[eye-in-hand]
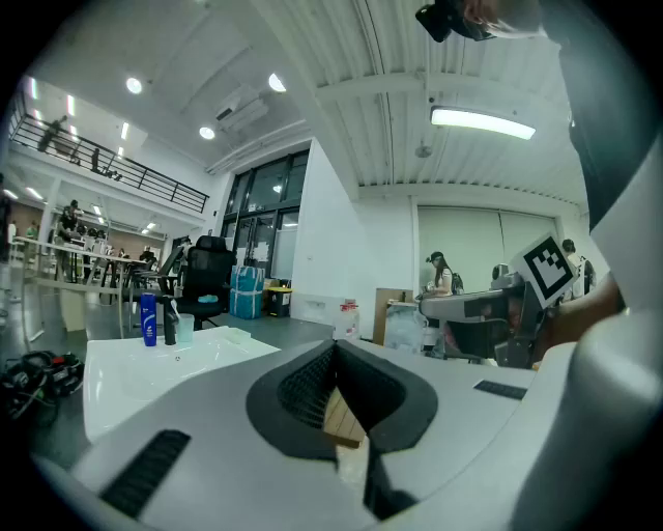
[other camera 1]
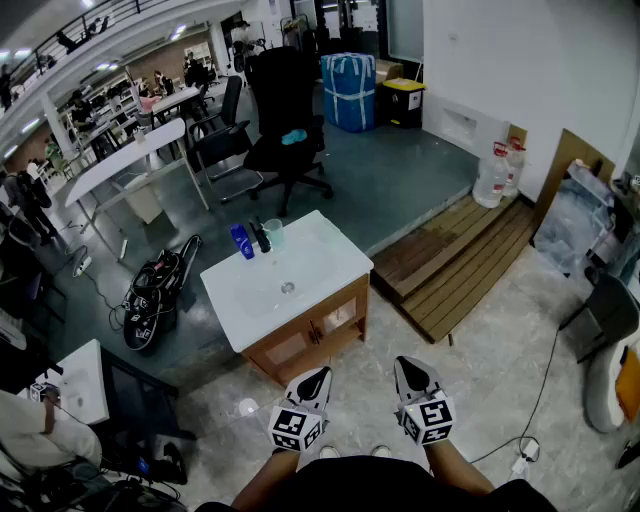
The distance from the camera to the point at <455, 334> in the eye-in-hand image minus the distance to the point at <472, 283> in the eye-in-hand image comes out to -1.90 metres.
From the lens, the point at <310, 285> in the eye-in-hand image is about 2.94 metres away.
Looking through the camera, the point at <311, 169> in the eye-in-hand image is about 3.36 metres away.
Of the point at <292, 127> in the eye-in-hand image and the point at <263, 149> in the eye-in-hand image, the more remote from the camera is the point at <263, 149> in the eye-in-hand image.
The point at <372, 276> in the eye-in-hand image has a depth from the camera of 2.59 metres.
